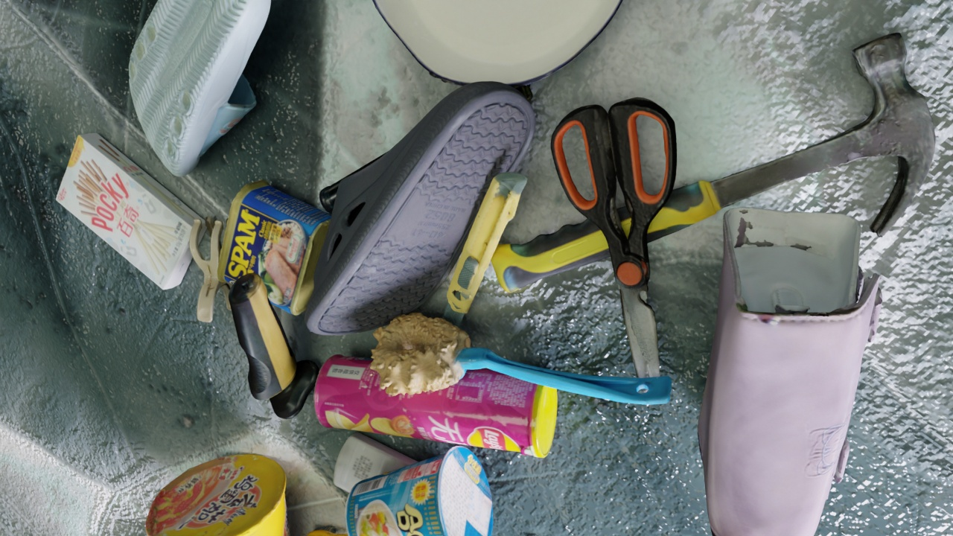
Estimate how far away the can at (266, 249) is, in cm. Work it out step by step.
Edges: (226, 223), (315, 264)
Real span parallel to the image plane ≈ 9.0 cm
Span in the image = sqrt((315 - 226)^2 + (264 - 223)^2) = 98 px
Focal length ≈ 680 px
Depth = focal length * real span / span in the image = 680 * 9.0 / 98 = 62.4 cm
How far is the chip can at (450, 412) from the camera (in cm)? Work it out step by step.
Edges: (315, 385), (556, 420)
Real span parallel to the image plane ≈ 21.8 cm
Span in the image = sqrt((556 - 315)^2 + (420 - 385)^2) = 244 px
Depth = focal length * real span / span in the image = 680 * 21.8 / 244 = 60.8 cm
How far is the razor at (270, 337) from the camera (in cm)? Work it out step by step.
Edges: (228, 294), (302, 407)
Real span parallel to the image plane ≈ 12.6 cm
Span in the image = sqrt((302 - 228)^2 + (407 - 294)^2) = 135 px
Depth = focal length * real span / span in the image = 680 * 12.6 / 135 = 63.5 cm
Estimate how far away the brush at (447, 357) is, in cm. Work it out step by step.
Edges: (370, 367), (667, 376)
Real span parallel to the image plane ≈ 24.1 cm
Span in the image = sqrt((667 - 370)^2 + (376 - 367)^2) = 297 px
Depth = focal length * real span / span in the image = 680 * 24.1 / 297 = 55.2 cm
